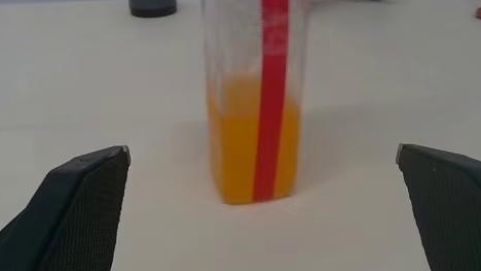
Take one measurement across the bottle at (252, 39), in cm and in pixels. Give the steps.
Actual span ≈ 4.9 cm
Endpoints: (205, 39), (305, 39)
Span in the image = 305 - 205 = 100 px
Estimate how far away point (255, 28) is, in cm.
18.5
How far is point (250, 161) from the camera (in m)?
0.21
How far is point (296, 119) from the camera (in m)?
0.21
